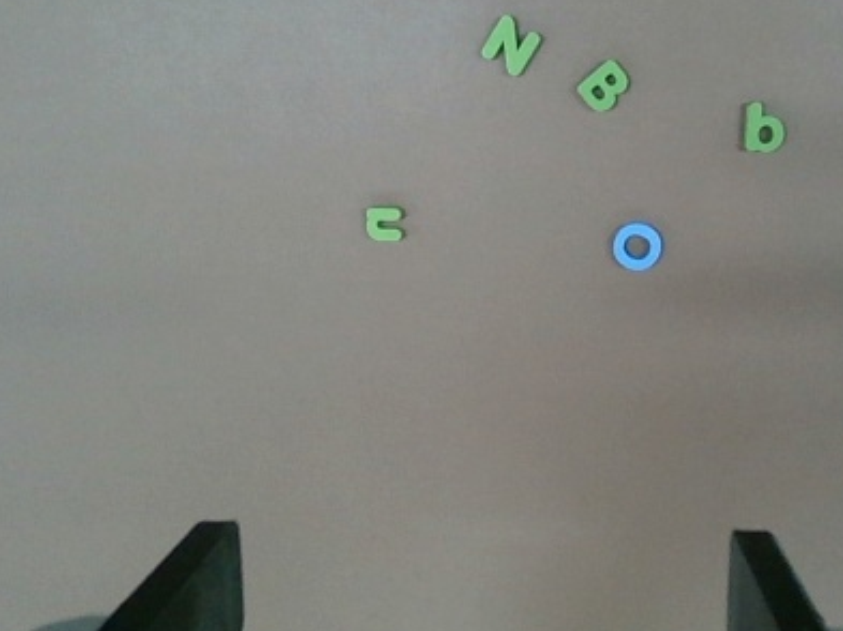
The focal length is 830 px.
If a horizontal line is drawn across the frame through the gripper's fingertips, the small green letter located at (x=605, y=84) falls above it.
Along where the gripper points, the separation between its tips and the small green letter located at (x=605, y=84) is 40 cm.
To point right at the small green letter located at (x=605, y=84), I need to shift 5 cm right and 14 cm up.
